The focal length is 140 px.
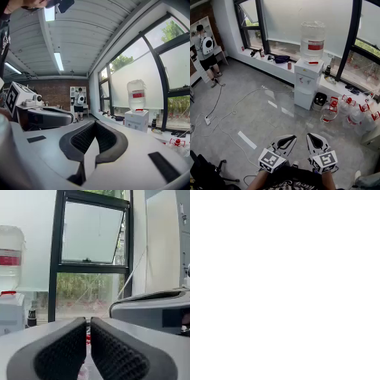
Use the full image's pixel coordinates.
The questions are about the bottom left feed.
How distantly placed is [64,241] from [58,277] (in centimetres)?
39.8

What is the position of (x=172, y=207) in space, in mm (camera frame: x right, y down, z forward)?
(726, -667, 1027)

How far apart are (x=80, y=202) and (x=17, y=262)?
1046 mm

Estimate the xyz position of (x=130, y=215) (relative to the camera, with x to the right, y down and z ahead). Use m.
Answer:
(0.480, -0.877, 1.592)

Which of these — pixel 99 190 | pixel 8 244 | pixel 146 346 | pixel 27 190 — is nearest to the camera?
pixel 146 346

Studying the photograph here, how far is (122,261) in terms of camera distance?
1720mm

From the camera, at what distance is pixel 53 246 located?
1.333m

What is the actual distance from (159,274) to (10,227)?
1336 millimetres

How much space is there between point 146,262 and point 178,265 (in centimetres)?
41.4

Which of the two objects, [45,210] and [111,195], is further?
[111,195]

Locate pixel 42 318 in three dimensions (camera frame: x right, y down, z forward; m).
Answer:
(-0.578, 0.394, 1.492)

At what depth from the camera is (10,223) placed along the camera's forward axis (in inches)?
46.82

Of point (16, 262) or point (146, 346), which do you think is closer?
point (146, 346)

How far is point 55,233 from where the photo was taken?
4.317 ft

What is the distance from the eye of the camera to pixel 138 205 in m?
1.453

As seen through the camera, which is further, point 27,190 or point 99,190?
point 99,190

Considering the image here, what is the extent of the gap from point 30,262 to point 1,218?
1.929 ft

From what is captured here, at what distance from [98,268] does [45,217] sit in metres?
0.826

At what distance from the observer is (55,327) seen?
97 millimetres

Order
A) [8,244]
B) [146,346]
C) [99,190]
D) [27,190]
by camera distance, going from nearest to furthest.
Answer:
[146,346]
[8,244]
[27,190]
[99,190]

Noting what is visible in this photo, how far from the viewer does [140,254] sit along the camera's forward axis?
153.4cm

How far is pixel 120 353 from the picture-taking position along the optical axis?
0.083 meters

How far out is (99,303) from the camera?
5.732 ft
